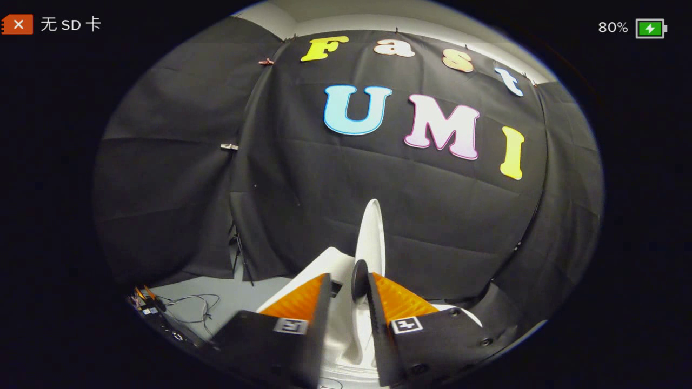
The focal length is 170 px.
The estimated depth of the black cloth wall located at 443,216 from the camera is 78.1 cm.
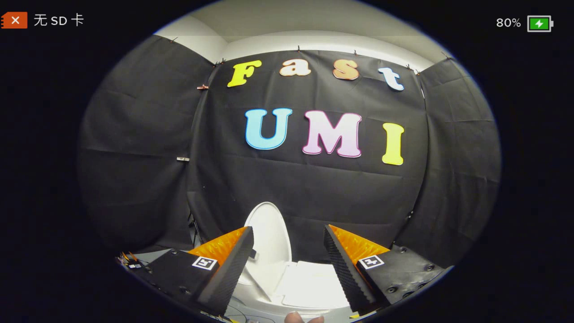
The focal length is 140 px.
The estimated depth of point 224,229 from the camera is 108.5 cm.
